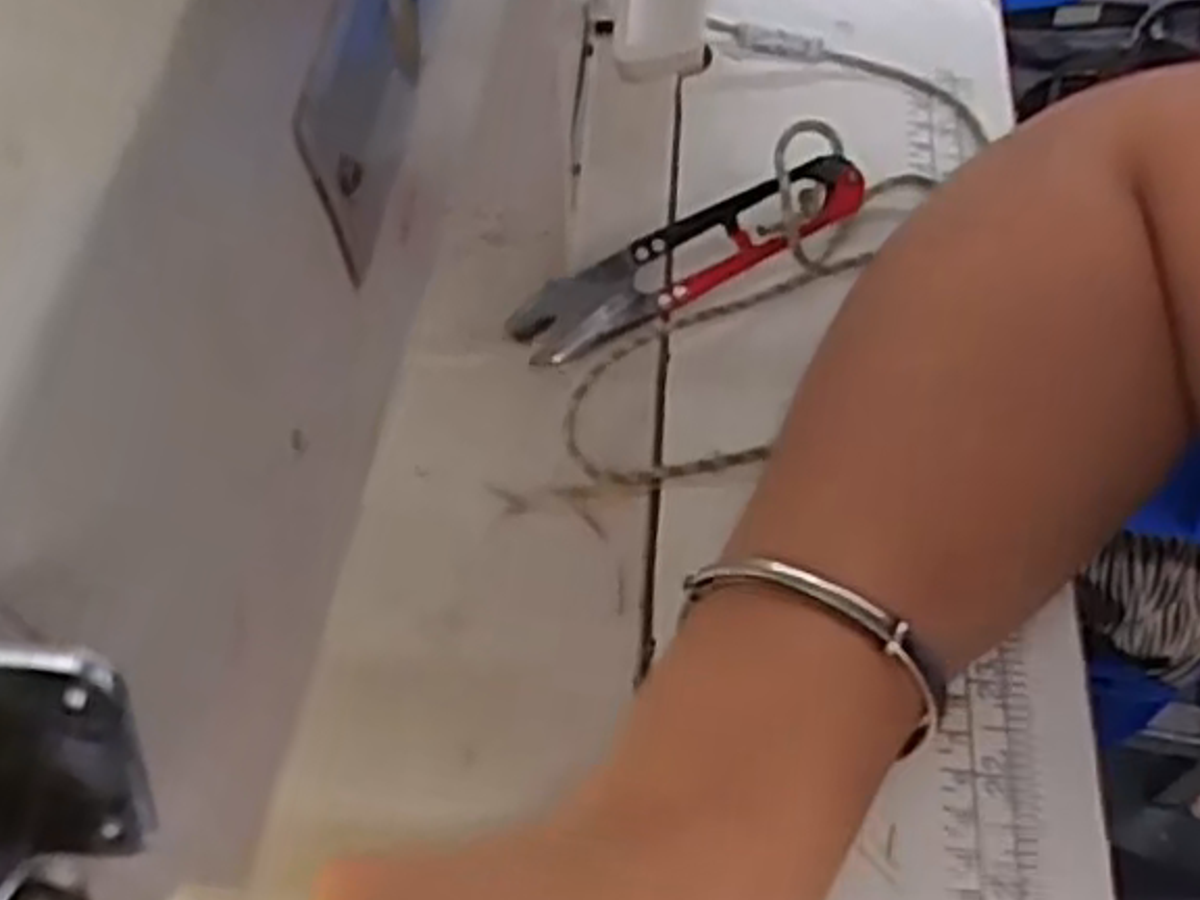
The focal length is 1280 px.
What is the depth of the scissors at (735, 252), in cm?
36.9
